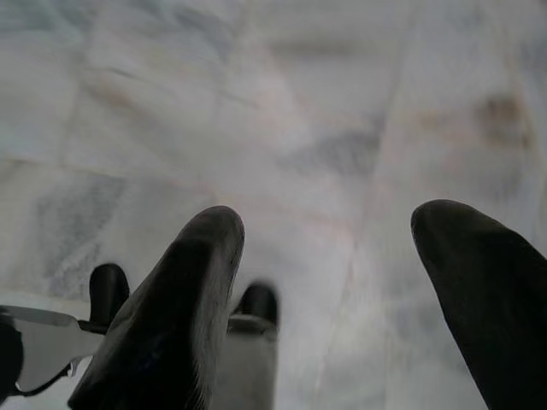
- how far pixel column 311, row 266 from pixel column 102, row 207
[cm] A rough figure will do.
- 41cm.
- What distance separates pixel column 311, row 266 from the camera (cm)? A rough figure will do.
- 63cm.
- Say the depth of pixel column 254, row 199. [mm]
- 643mm.
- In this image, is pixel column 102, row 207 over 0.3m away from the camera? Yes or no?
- Yes.
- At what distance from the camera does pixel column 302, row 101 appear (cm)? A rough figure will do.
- 66cm.
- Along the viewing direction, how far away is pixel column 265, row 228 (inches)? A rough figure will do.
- 25in.
